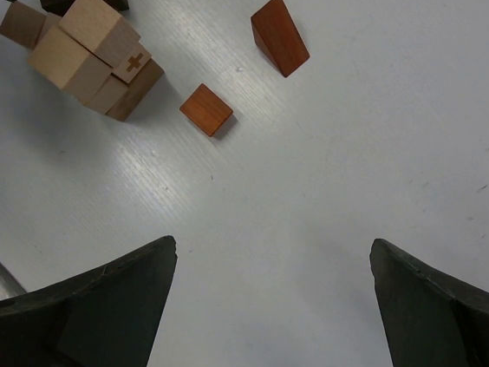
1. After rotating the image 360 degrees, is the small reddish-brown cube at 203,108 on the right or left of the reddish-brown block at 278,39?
left
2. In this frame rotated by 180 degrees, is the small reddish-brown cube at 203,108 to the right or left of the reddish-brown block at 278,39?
right
